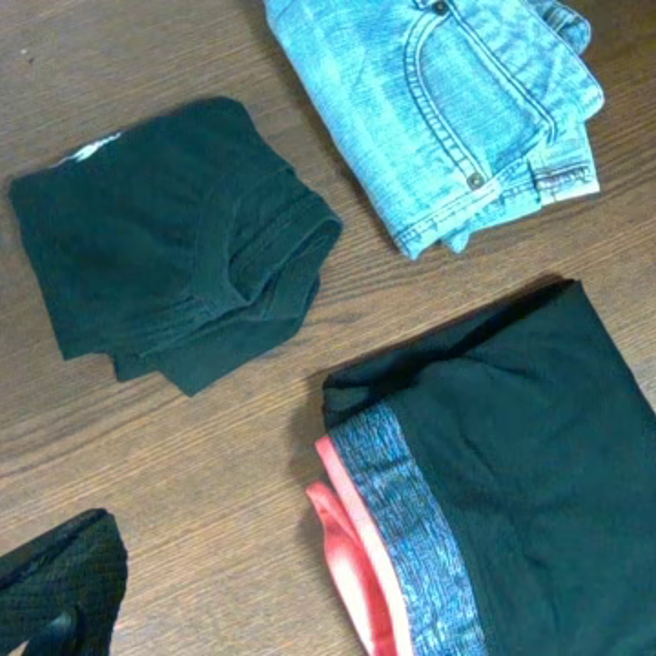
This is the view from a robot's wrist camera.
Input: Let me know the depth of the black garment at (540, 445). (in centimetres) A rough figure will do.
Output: 34
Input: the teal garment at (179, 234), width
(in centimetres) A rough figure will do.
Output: 17
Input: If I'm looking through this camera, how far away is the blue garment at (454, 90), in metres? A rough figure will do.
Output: 0.35
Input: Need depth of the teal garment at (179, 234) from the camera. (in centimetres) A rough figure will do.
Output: 34
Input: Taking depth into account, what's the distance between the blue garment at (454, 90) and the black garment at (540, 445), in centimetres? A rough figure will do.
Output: 21
